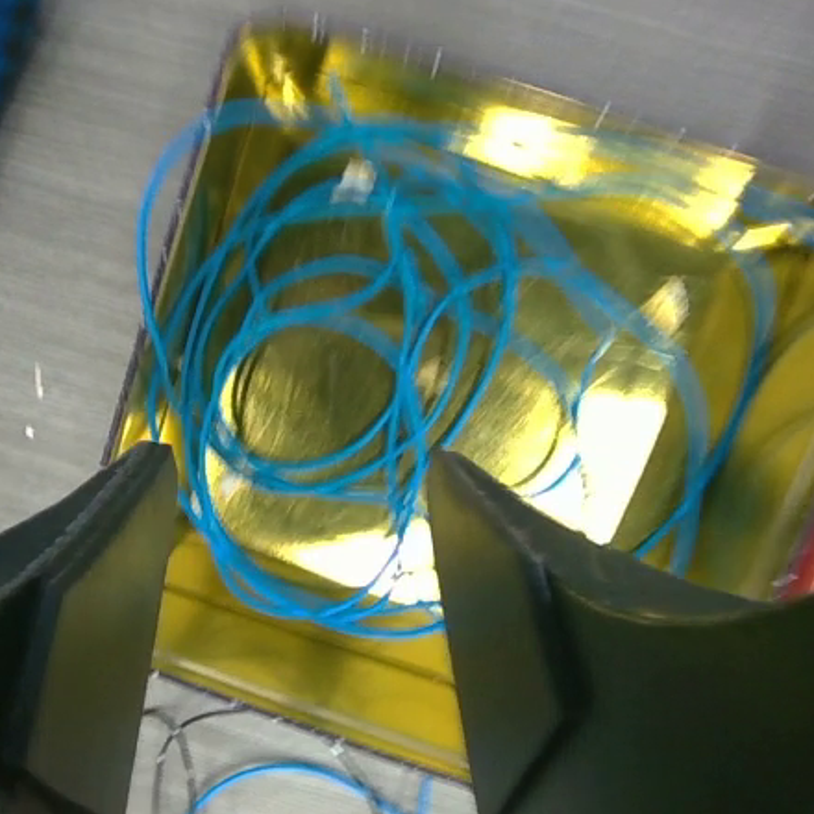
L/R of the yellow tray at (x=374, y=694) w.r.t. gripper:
Right
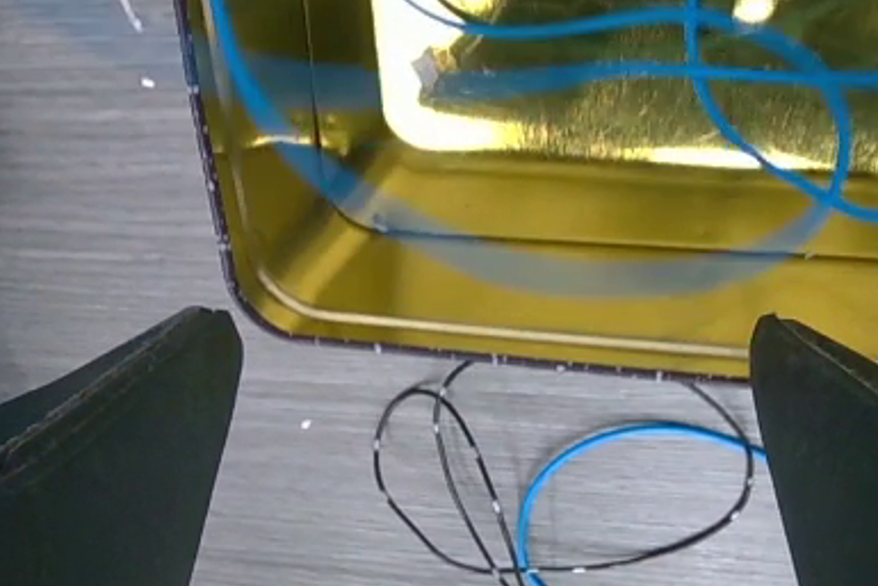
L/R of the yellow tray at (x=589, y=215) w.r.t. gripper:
Right
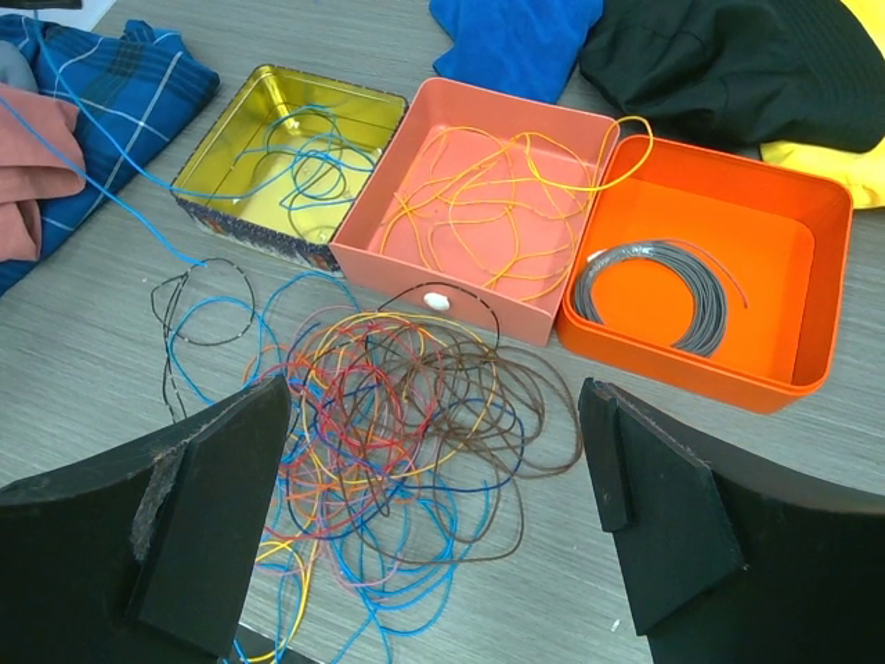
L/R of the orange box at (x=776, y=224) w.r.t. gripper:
Right
